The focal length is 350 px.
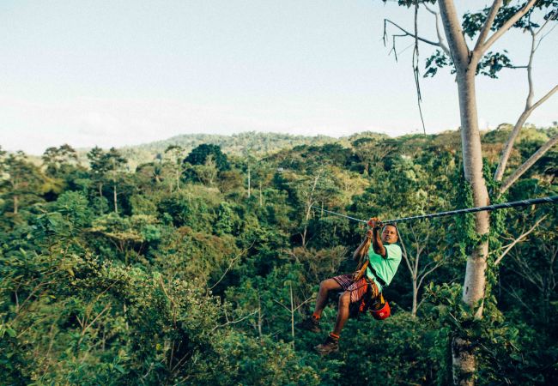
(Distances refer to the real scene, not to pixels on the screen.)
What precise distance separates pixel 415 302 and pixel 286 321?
593cm

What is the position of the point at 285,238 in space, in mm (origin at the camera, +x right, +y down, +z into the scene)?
(473, 3312, 26078)

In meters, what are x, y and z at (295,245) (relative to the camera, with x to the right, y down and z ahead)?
(1.26, 3.99, 26.81)

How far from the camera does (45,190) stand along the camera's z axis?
31578 millimetres

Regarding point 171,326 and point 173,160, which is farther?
point 173,160

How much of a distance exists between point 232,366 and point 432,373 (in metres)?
5.66

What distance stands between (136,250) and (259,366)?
18311 millimetres

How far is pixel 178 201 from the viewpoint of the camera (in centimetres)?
3003

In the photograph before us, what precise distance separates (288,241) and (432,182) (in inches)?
560

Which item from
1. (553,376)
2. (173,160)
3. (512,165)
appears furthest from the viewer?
(173,160)

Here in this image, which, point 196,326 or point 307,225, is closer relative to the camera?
point 196,326

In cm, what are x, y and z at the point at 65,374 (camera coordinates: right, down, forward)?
(-429, 365, 713)

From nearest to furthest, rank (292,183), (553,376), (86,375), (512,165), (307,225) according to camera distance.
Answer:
1. (553,376)
2. (86,375)
3. (512,165)
4. (307,225)
5. (292,183)

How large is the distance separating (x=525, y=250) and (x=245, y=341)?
10.3 metres

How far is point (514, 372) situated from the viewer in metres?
2.72

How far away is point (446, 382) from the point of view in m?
6.05

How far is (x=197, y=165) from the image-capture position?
41.3 m

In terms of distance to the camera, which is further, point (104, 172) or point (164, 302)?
point (104, 172)

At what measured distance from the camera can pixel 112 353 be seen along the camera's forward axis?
13508mm

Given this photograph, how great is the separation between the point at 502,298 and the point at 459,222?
467 inches

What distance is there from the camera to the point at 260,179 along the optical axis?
39000mm

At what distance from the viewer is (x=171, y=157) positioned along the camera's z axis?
4166 cm

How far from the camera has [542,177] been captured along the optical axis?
17.4 metres
